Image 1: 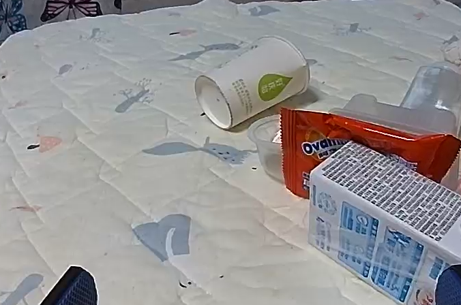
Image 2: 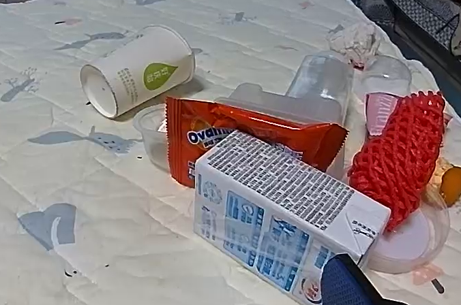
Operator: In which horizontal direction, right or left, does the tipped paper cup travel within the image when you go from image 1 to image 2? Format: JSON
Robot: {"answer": "left"}
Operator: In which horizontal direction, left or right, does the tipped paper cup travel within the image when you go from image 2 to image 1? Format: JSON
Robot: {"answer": "right"}
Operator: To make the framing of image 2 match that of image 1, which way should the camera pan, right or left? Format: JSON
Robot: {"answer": "left"}
